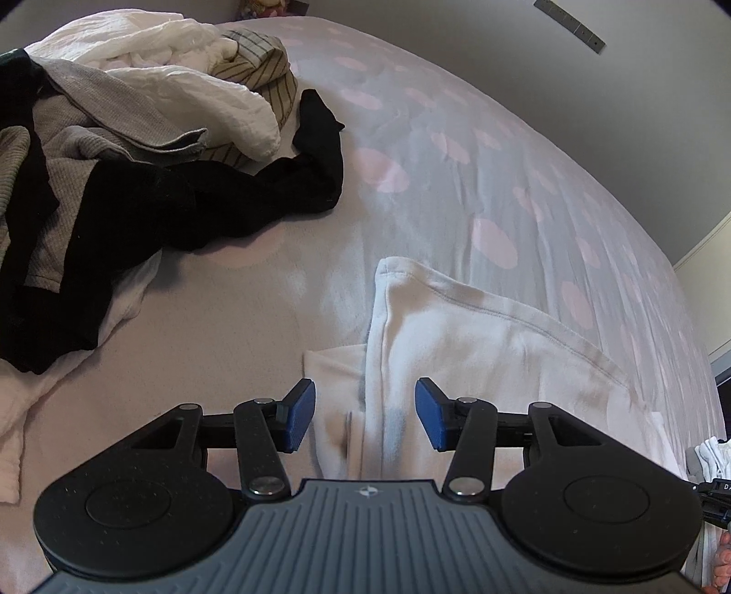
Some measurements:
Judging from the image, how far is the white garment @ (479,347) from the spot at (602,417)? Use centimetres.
18.4 centimetres.
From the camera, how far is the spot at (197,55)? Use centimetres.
26.2 centimetres.
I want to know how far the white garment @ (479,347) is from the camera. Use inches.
10.3 inches.
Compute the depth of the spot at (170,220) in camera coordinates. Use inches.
6.6 inches.
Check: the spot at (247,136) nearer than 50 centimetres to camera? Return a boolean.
True
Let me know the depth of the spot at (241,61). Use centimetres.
30.5 centimetres.
